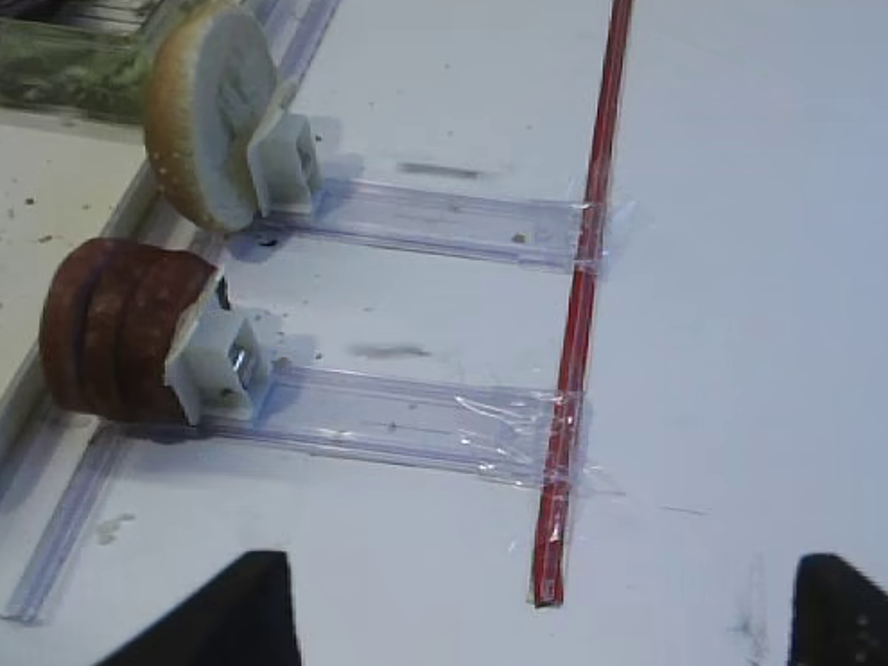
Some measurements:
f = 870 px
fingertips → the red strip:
11 in
